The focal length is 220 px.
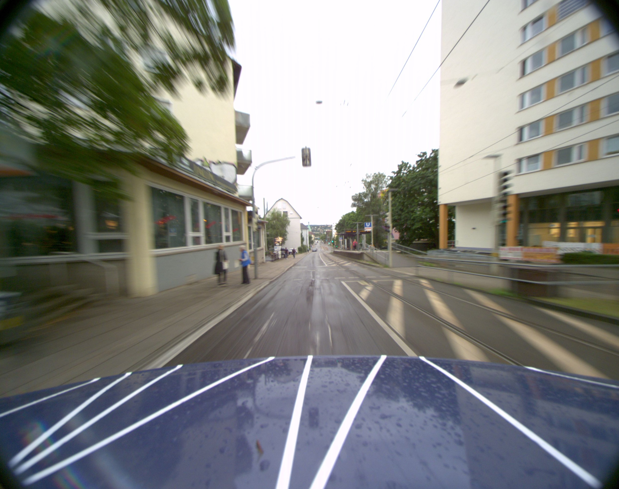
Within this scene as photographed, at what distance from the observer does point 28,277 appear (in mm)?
5556

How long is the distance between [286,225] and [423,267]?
157ft

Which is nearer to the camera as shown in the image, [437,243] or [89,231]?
[89,231]

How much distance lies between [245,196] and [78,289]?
12.0m

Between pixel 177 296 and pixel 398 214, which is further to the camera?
pixel 398 214

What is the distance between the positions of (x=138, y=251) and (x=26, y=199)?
13.6 ft

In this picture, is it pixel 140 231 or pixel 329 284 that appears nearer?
pixel 140 231

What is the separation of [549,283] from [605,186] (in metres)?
18.4

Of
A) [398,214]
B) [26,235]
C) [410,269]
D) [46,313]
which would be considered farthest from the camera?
[398,214]

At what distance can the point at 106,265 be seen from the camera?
19.9 feet

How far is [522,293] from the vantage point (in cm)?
547

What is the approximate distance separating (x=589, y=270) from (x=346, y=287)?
13.5m

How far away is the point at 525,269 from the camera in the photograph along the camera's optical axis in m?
13.1

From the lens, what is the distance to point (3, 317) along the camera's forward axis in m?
3.17

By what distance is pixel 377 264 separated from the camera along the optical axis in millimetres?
16981

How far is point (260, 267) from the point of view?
18191 mm

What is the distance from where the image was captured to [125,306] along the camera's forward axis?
19.7ft

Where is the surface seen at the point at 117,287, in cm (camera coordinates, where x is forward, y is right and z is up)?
(621, -553, -116)

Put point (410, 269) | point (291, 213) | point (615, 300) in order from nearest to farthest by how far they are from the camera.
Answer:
point (615, 300) < point (410, 269) < point (291, 213)

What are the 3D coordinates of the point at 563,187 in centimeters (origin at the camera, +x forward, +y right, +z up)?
(1629, 1897, 443)

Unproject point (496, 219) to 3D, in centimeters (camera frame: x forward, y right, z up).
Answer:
(922, 787, 117)

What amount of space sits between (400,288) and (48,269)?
35.3 ft

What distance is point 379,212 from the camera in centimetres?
4795
